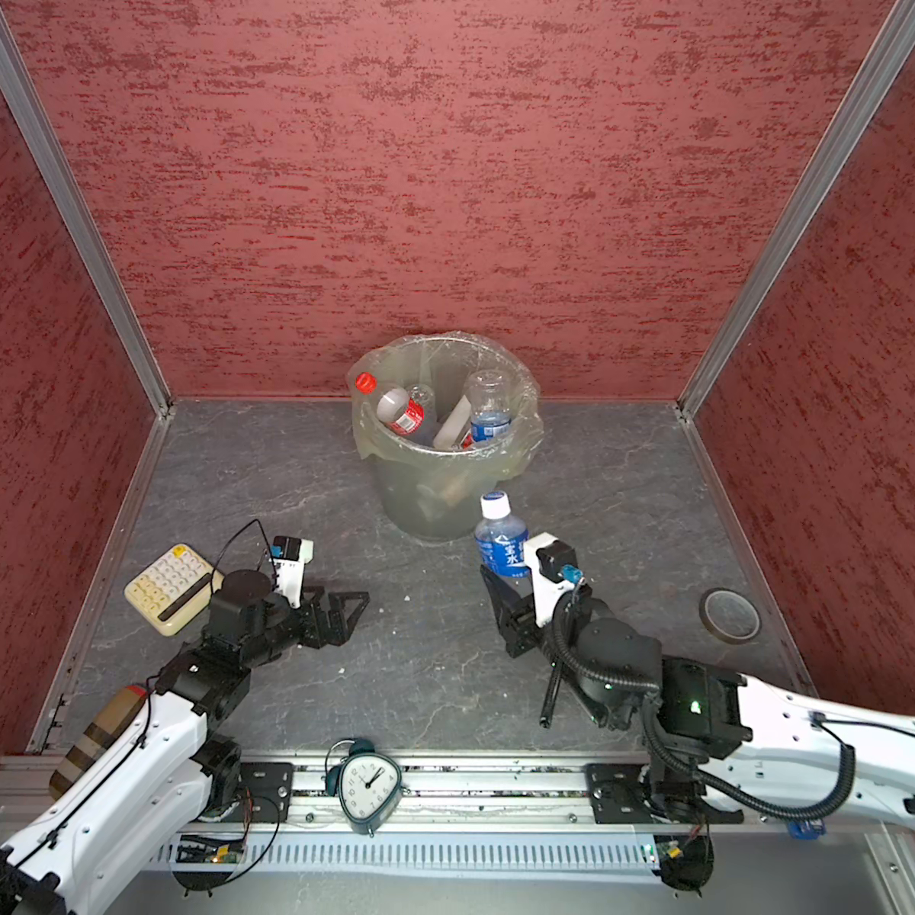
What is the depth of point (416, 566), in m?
0.986
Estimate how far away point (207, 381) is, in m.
1.248
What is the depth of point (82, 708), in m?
0.833
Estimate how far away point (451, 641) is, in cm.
90.1
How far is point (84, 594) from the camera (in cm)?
99.7
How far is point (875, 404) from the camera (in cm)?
78.6
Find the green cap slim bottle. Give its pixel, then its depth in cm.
(454, 421), 95.0 cm
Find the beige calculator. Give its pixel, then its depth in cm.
(171, 592), 92.4 cm
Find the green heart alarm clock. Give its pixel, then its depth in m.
(367, 783), 0.730 m
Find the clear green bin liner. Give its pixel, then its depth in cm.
(452, 399), 96.7 cm
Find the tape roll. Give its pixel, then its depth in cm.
(727, 612), 93.1 cm
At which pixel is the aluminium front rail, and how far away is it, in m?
(447, 819), 0.744 m
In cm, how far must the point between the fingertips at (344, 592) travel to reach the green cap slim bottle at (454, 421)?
34.2
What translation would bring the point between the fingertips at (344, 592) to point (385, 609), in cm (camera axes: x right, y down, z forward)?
5.8, 5.6, 11.1
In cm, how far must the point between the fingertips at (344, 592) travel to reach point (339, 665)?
13.8
